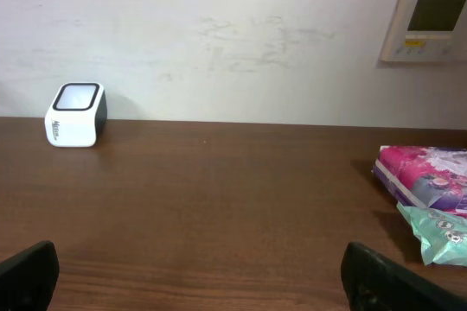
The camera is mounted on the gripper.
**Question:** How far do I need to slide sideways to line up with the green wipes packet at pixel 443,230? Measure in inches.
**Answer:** Right by 9.9 inches

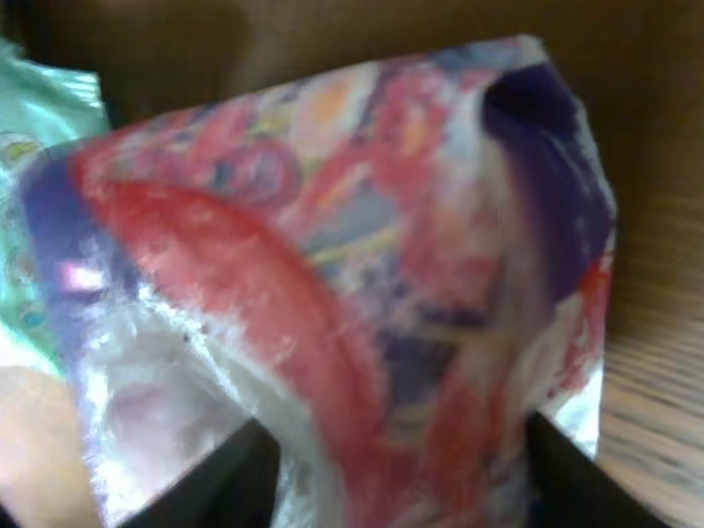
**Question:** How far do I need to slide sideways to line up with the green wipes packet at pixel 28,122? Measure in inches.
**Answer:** Left by 4.7 inches

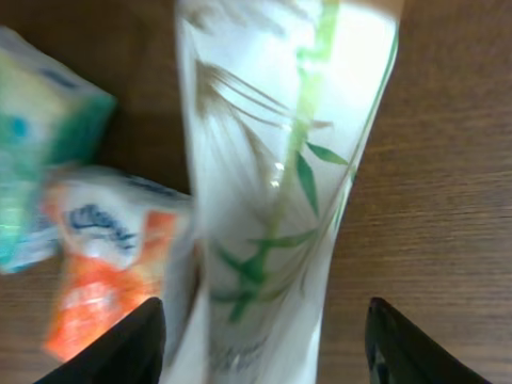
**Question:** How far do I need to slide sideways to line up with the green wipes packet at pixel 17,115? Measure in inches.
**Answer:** Left by 3.1 inches

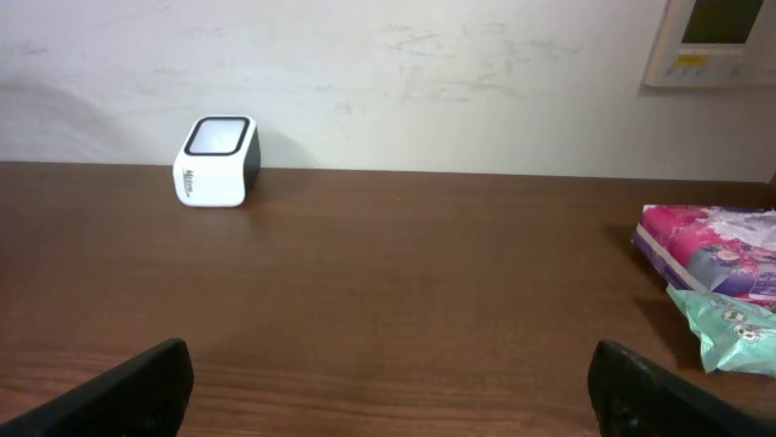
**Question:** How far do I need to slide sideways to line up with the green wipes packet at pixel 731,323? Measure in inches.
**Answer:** Right by 9.9 inches

